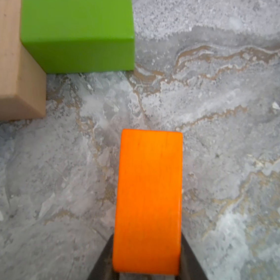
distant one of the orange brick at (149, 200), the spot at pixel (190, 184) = spot at pixel (190, 184)
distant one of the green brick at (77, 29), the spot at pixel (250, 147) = spot at pixel (250, 147)
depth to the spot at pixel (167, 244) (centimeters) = 7.2
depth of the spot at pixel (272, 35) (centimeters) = 13.5
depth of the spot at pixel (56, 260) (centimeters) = 9.4
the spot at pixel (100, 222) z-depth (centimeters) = 9.9
